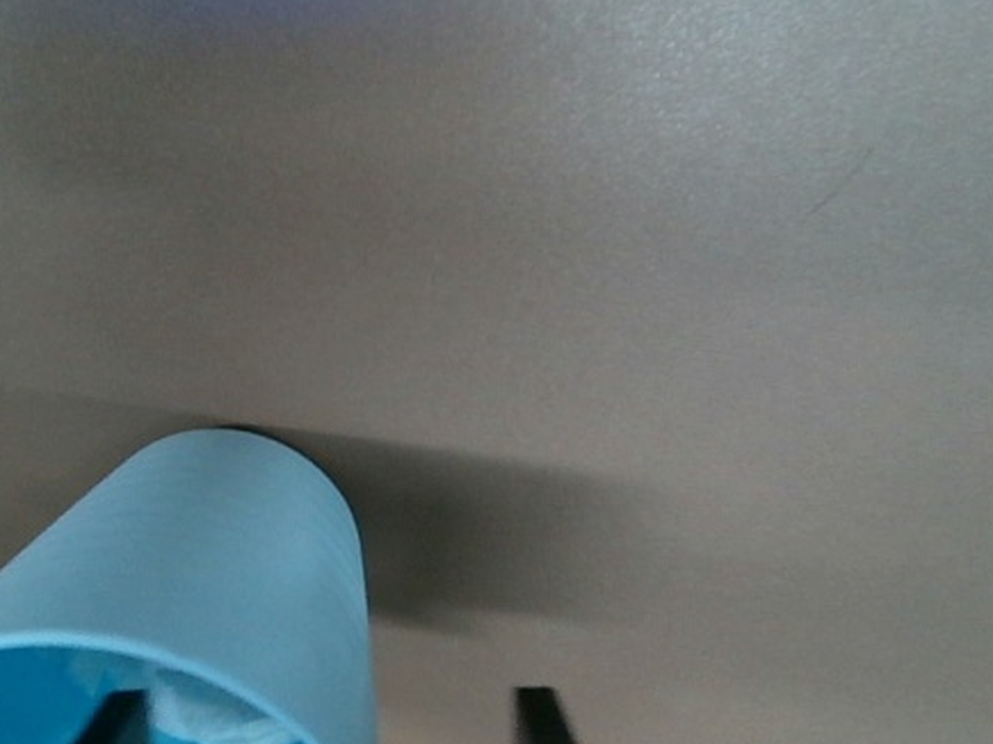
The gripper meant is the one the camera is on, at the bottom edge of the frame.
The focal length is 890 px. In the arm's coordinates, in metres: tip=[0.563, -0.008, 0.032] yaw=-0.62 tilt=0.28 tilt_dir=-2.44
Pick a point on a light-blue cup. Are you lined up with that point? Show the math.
Light-blue cup: at (199, 583)
Where the gripper would land: (350, 614)
Gap right in the image ≈ -0.013 m
Gap up in the image ≈ 0.048 m
Image right, in the arm's axes = (cos(yaw), sin(yaw)) = (cos(-0.62), sin(-0.62)) = (0.814, -0.581)
Image up, in the arm's axes = (-sin(yaw), cos(yaw)) = (0.581, 0.814)
Move = gap right · image right + gap up · image up = -0.013 · (0.814, -0.581) + 0.048 · (0.581, 0.814) = (0.017, 0.047) m
New position = tip + move = (0.563, -0.008) + (0.017, 0.047) = (0.580, 0.039) m
Distance to move = √(0.017² + 0.047²) = 0.050 m
Lined up (within 0.02 m)? 0.050 ≥ 0.02, so no
